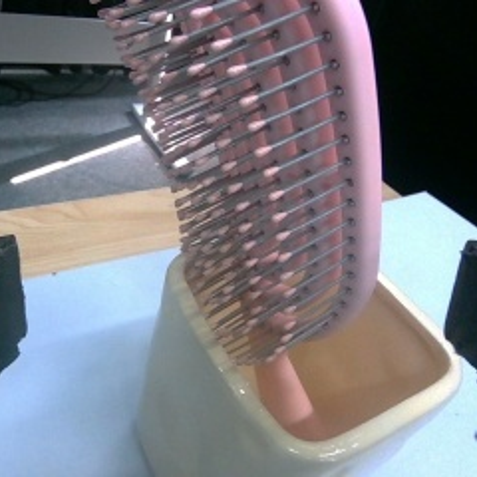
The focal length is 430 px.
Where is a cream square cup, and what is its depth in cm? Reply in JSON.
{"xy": [380, 370], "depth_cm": 16.7}
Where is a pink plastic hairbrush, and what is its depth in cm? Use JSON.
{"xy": [251, 74], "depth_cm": 7.9}
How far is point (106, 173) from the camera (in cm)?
146.9
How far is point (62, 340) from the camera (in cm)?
24.2
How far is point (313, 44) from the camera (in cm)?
7.4
